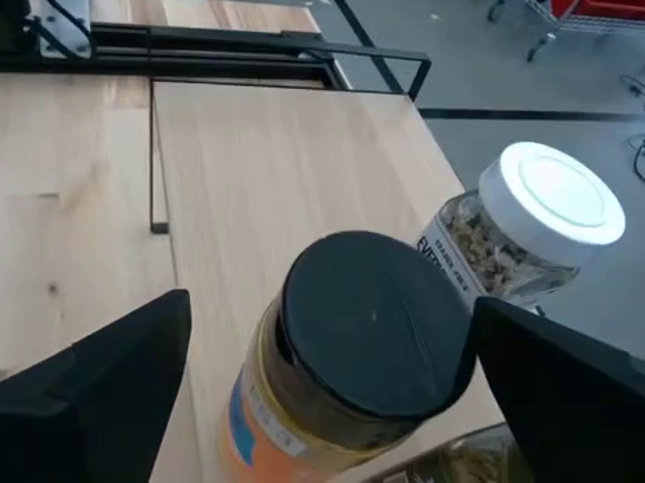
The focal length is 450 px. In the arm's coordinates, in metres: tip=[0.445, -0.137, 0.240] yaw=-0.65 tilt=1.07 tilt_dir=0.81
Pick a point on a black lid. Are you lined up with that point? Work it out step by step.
Black lid: pixel (362, 347)
Spot straight below the gripper: (335, 313)
Error right in the picture: about 0.001 m
Error up in the picture: about -0.016 m
Picture right, in the arm's axes = (cos(yaw), sin(yaw)) = (cos(-0.65), sin(-0.65)) = (0.796, -0.605)
Picture up, in the arm's axes = (-sin(yaw), cos(yaw)) = (0.605, 0.796)
Move = error right * picture right + error up * picture up = 0.001 * (0.796, -0.605) + (-0.016) * (0.605, 0.796) = (-0.009, -0.013) m
New position = tip + move = (0.445, -0.137) + (-0.009, -0.013) = (0.436, -0.150) m
Length of the move = sqrt((-0.009)^2 + (-0.013)^2) = 0.016 m
Lined up (within 0.02 m)? 0.016 < 0.02, so yes
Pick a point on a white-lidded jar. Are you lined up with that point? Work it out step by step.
White-lidded jar: pixel (533, 219)
Spot straight below the gripper: (335, 313)
Error right in the picture: about 0.062 m
Error up in the picture: about 0.036 m
Picture right, in the arm's axes = (cos(yaw), sin(yaw)) = (cos(-0.65), sin(-0.65)) = (0.796, -0.605)
Picture up, in the arm's axes = (-sin(yaw), cos(yaw)) = (0.605, 0.796)
Move = error right * picture right + error up * picture up = 0.062 * (0.796, -0.605) + 0.036 * (0.605, 0.796) = (0.071, -0.009) m
New position = tip + move = (0.445, -0.137) + (0.071, -0.009) = (0.516, -0.146) m
Length of the move = sqrt(0.071^2 + (-0.009)^2) = 0.072 m
Lined up (within 0.02 m)? 0.072 >= 0.02, so no
